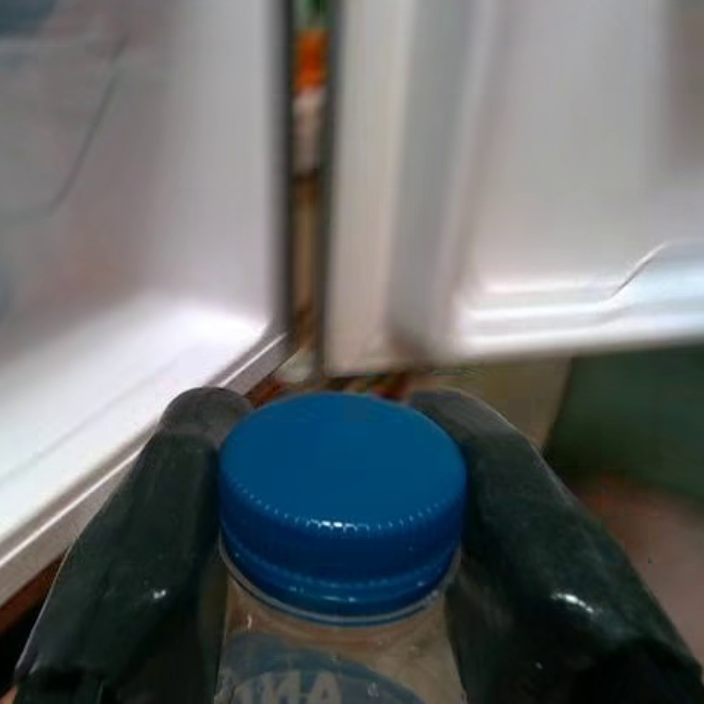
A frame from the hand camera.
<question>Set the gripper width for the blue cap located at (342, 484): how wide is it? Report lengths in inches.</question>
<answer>Looks like 1.0 in.</answer>
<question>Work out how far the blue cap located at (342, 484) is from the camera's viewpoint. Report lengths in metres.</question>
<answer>I'd say 0.066 m.</answer>
